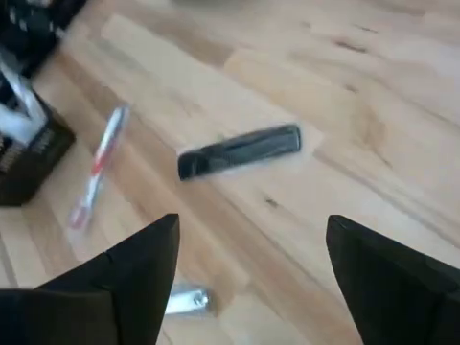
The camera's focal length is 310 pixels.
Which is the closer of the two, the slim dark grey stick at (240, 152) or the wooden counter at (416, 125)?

Looks like the wooden counter.

